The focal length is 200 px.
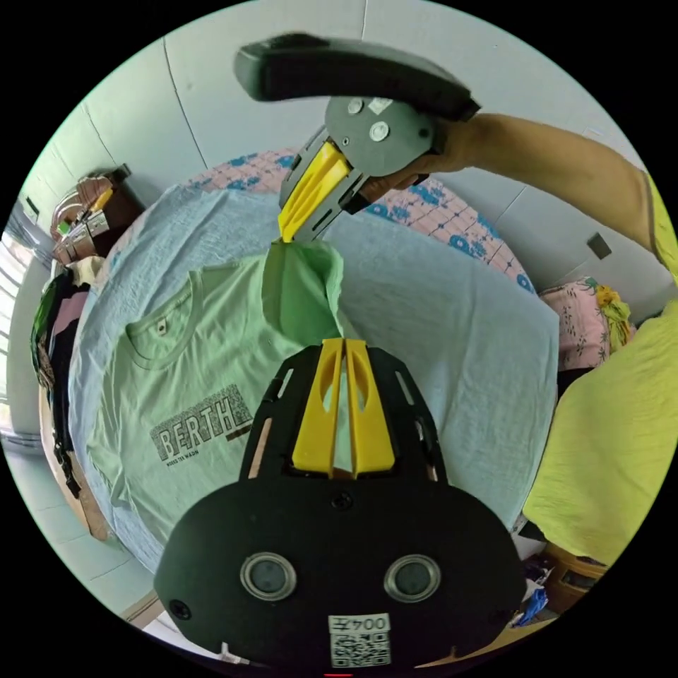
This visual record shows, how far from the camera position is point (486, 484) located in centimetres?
28.9

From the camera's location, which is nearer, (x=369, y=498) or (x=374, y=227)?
(x=369, y=498)

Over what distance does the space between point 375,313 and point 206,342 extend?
0.331 meters

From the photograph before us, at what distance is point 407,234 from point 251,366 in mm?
449

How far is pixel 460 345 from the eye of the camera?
14.03 inches

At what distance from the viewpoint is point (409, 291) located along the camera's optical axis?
38.1 cm

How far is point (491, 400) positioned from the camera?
0.332m

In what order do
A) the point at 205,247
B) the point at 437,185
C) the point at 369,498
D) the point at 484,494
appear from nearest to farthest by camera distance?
1. the point at 369,498
2. the point at 484,494
3. the point at 205,247
4. the point at 437,185

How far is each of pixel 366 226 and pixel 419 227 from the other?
0.145 meters

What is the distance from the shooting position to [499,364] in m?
0.351

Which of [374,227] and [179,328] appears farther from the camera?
[374,227]

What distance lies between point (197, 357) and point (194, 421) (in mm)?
125

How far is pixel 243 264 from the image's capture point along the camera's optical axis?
374mm

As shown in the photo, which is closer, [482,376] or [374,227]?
[482,376]

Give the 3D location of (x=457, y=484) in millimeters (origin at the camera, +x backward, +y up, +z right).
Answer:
(-289, -264, 219)

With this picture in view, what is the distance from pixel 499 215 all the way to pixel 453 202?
435 mm

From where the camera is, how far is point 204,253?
0.395m

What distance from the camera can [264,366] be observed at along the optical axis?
33.0cm

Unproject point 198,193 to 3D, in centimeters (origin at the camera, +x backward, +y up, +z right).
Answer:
(-44.7, 51.8, -49.0)

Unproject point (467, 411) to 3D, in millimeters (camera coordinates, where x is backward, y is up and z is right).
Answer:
(-326, -125, 239)

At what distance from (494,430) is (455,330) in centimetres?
22.6

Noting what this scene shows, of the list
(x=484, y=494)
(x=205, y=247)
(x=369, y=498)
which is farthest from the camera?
(x=205, y=247)

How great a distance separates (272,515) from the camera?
0.041 meters
